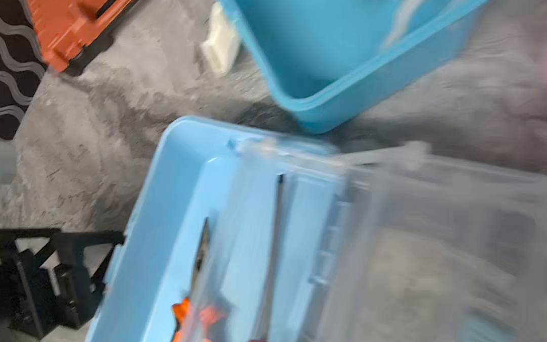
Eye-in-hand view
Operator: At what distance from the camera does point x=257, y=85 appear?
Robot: 37.3 cm.
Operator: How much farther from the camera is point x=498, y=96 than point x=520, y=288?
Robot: 4.2 cm.
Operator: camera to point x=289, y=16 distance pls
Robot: 38.2 cm.
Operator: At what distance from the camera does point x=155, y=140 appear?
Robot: 39.3 cm.
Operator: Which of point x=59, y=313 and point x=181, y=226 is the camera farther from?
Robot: Point x=181, y=226.
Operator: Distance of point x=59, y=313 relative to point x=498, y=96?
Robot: 36.8 cm.
